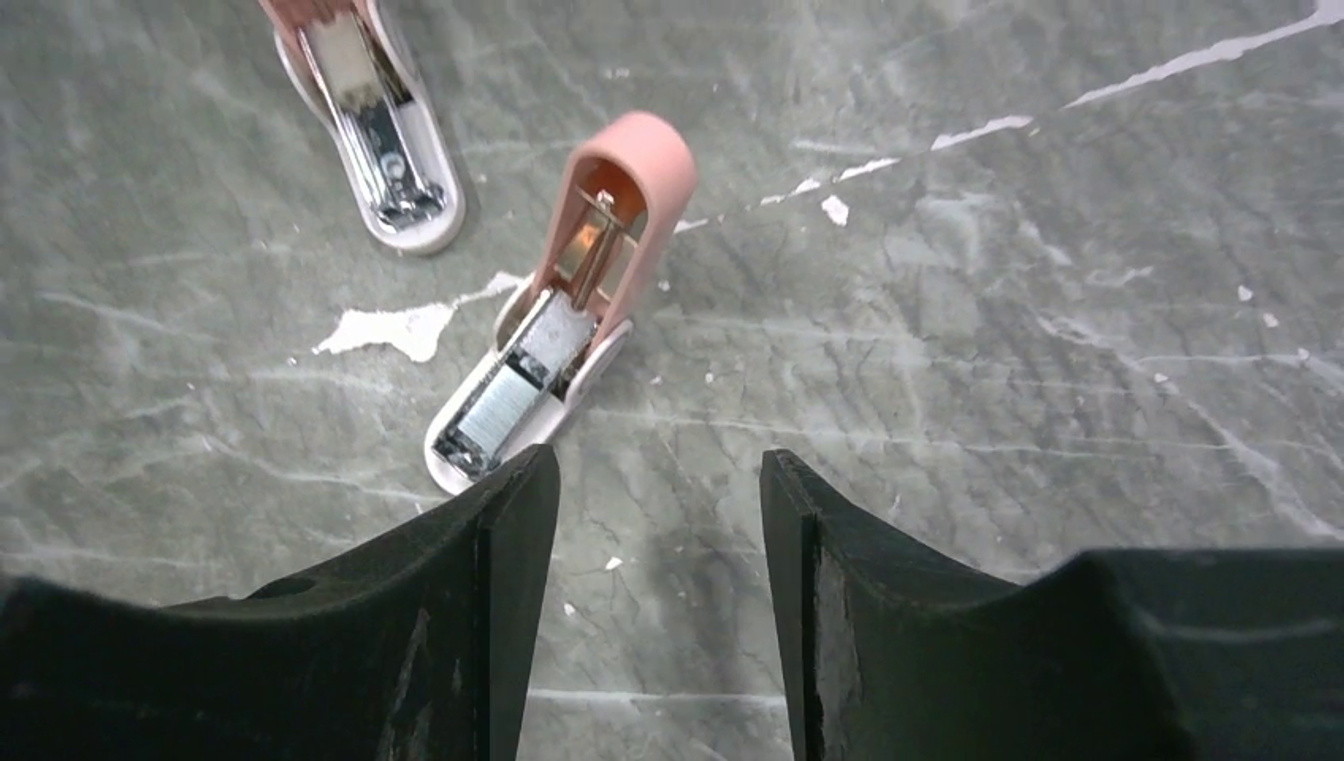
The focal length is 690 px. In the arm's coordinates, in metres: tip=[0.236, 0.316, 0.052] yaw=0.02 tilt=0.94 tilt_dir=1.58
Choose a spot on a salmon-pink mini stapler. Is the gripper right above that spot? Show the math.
Salmon-pink mini stapler: pixel (473, 424)
Going straight down, the gripper lands at: (662, 454)
Error right in the picture ~ -0.049 m
Error up in the picture ~ 0.008 m
Picture right, in the arm's axes = (cos(yaw), sin(yaw)) = (cos(0.02), sin(0.02)) = (1.000, 0.020)
Picture up, in the arm's axes = (-sin(yaw), cos(yaw)) = (-0.020, 1.000)
Move = error right * picture right + error up * picture up = -0.049 * (1.000, 0.020) + 0.008 * (-0.020, 1.000) = (-0.049, 0.007) m
Goal = tip + move = (0.236, 0.316) + (-0.049, 0.007) = (0.187, 0.323) m
Length of the move = sqrt((-0.049)**2 + 0.007**2) = 0.049 m
Lined up (within 0.02 m)? 0.049 >= 0.02, so no
